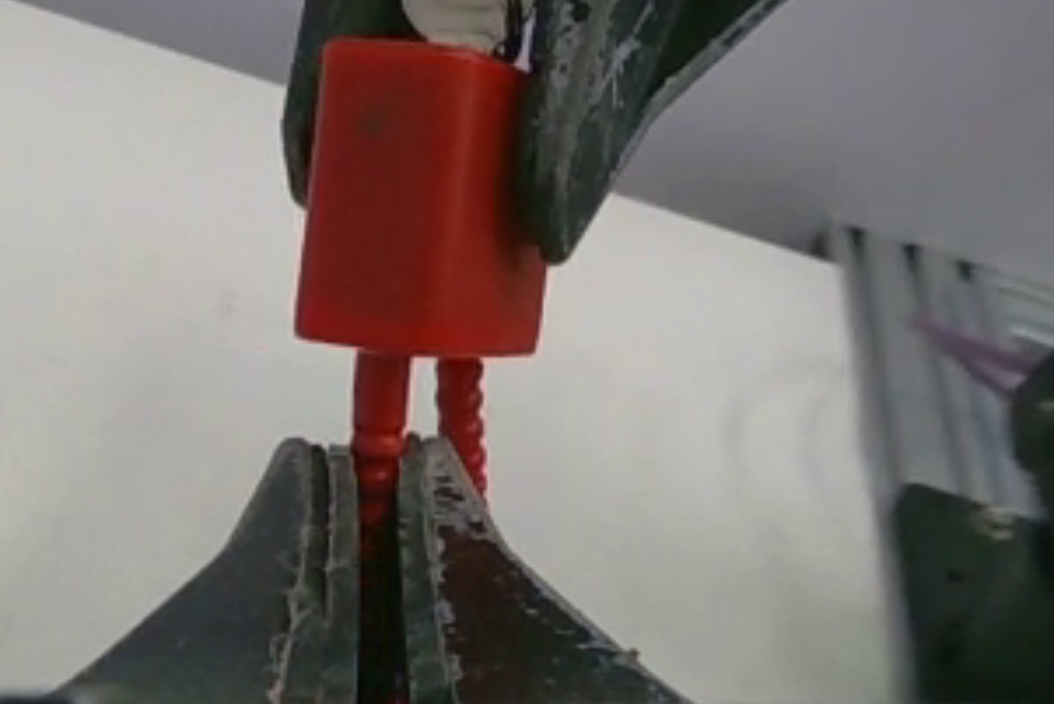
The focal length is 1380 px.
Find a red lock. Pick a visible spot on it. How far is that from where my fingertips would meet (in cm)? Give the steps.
Where the fingertips would meet: pixel (384, 467), depth ~ 14.9 cm
Red lock: pixel (425, 267), depth ~ 13.2 cm
Ahead = object depth - fingertip depth = 13.2 - 14.9 = -1.7 cm
Right of the fingertips ~ 0.4 cm
Down from the fingertips ~ -2.1 cm
Distance = sqrt(ahead**2 + right**2 + down**2) = sqrt((-1.7)**2 + 0.4**2 + (-2.1)**2) = 2.7 cm
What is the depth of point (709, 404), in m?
0.55
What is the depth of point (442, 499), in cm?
12.0
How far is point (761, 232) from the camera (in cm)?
72.9
